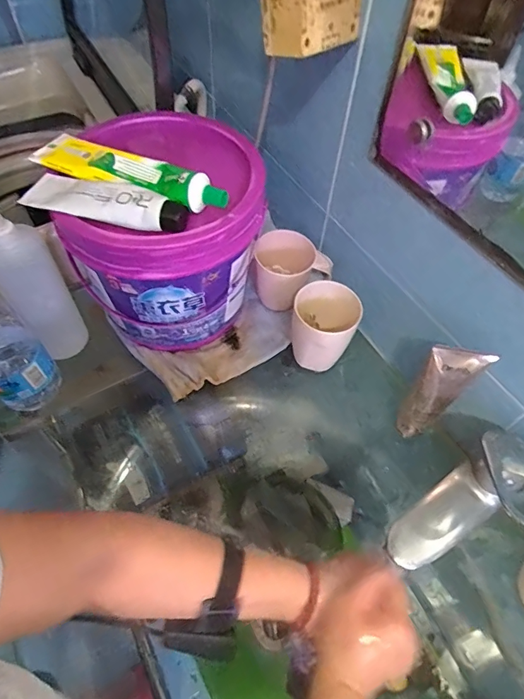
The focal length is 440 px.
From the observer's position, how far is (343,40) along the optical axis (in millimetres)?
405

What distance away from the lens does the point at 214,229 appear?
418mm

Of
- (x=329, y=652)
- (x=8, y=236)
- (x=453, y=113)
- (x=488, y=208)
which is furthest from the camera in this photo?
(x=488, y=208)

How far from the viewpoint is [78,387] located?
573mm

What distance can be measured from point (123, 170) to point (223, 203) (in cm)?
11.8

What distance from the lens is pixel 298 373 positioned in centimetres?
58.0

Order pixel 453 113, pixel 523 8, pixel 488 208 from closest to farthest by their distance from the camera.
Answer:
1. pixel 453 113
2. pixel 488 208
3. pixel 523 8

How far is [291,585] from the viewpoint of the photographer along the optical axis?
0.41m

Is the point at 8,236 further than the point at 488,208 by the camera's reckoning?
No

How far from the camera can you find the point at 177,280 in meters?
0.45

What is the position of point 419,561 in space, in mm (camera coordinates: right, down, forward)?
(140, 188, 389)

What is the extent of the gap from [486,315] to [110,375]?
45.4cm

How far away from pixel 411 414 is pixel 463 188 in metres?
0.34

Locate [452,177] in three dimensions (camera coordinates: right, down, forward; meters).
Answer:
(0.260, -0.234, 0.597)

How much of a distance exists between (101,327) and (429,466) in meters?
0.47

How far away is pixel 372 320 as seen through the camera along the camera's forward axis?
2.031 ft

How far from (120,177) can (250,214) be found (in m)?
0.14

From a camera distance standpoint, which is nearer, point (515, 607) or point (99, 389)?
point (515, 607)

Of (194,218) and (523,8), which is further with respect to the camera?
(523,8)

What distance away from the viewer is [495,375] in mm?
419

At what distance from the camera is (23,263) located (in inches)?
17.55

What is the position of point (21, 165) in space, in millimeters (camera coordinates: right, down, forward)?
(-568, -433, 1034)

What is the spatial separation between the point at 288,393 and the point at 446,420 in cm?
19.8
